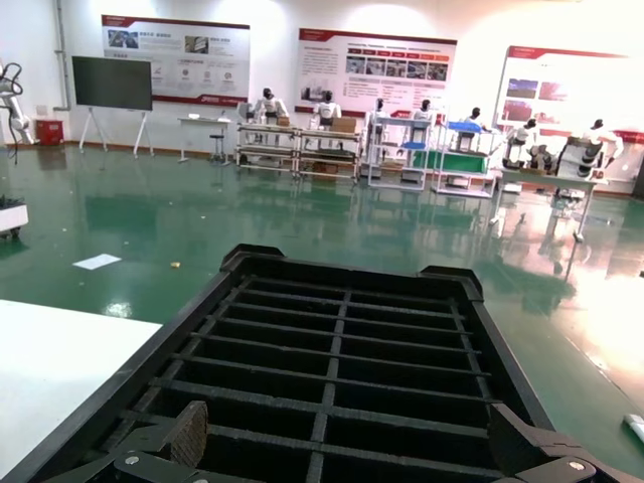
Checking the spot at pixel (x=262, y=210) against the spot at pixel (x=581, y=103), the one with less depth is the spot at pixel (x=262, y=210).
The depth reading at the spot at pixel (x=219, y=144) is 6.71 metres.
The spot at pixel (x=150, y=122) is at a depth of 6.74 metres.
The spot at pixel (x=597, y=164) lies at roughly 4.07 metres from the camera.
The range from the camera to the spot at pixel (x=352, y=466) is 0.27 metres.
